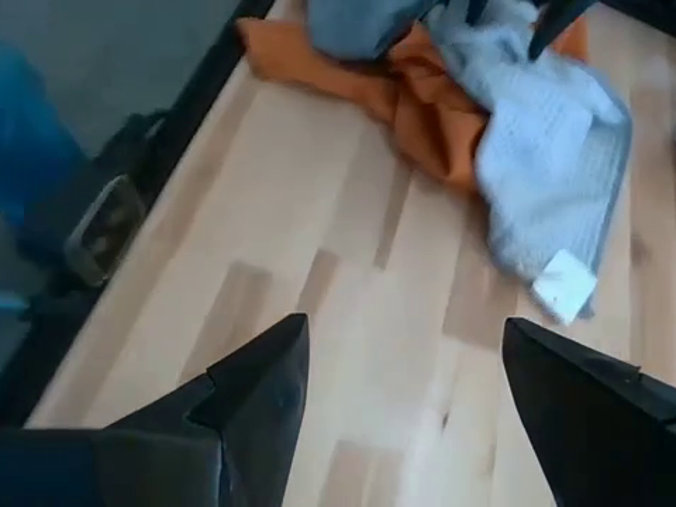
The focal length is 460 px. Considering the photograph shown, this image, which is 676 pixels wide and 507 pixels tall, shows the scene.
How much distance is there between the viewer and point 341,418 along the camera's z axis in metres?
0.242

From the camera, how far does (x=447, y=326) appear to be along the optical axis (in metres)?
0.276

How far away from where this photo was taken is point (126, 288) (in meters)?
0.247

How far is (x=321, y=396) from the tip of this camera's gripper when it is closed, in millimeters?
150

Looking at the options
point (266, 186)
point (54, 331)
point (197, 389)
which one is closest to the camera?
point (197, 389)

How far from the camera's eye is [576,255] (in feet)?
1.033

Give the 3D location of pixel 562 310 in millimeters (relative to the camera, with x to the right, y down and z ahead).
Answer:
(149, 38, 294)

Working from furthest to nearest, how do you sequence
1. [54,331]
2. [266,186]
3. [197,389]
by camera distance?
[266,186], [54,331], [197,389]

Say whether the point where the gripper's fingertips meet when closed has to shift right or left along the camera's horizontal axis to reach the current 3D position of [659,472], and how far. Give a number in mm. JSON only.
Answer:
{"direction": "right", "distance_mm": 24}

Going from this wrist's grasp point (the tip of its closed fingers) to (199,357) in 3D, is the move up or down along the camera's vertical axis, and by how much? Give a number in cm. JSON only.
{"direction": "down", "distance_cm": 3.5}

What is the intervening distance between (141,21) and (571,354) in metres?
0.343

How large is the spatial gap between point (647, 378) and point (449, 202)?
0.250m

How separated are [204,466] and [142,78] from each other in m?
0.304

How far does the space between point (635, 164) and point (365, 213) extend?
25.1cm

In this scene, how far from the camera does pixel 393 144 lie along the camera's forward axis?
322 mm

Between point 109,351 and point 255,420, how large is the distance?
19.4 centimetres

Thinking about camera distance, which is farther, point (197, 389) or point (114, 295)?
point (114, 295)

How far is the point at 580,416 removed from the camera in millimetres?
74

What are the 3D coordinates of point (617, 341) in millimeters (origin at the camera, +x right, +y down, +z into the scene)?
(190, 60, 297)

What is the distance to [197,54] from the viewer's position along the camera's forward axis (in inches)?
12.48

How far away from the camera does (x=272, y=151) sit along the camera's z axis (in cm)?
29.9

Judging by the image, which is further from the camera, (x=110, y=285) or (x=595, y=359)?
(x=110, y=285)

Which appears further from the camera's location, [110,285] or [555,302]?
[555,302]

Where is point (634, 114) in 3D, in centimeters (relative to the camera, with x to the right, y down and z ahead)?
(26.9, -12.6, 39.6)

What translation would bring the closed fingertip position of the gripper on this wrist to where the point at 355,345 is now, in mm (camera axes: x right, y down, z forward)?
(-7, 33, 151)

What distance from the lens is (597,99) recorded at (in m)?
0.344

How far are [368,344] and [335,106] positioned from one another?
169mm
